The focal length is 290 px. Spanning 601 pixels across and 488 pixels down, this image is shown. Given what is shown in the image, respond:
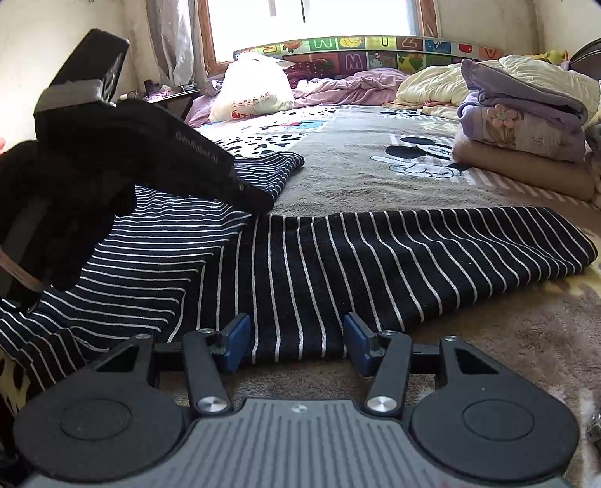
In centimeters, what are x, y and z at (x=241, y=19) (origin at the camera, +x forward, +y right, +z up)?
(152.2, -39.9, 155.7)

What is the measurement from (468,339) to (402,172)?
0.28 metres

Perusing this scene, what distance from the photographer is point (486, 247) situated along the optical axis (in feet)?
0.57

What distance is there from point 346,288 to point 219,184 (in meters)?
0.10

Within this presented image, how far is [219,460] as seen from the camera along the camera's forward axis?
0.125 ft

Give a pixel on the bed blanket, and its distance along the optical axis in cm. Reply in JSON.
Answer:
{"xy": [359, 177], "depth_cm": 34.9}

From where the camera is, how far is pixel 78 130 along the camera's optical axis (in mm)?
114

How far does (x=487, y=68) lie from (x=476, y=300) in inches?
13.72

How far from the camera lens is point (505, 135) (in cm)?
30.2

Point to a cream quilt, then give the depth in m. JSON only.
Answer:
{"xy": [437, 87], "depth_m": 0.842}

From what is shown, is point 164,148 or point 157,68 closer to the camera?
point 164,148

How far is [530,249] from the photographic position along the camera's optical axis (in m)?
0.17

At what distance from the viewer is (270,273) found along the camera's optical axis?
18.7cm

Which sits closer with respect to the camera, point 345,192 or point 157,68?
point 345,192

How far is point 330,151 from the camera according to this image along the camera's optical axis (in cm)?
46.1

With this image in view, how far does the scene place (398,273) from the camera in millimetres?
169

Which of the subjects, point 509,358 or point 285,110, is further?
point 285,110

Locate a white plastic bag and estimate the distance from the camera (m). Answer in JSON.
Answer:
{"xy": [254, 87], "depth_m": 1.114}

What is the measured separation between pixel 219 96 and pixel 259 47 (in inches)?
25.76

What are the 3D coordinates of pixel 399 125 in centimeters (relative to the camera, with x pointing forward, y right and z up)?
(63.8, 24.1, 29.0)
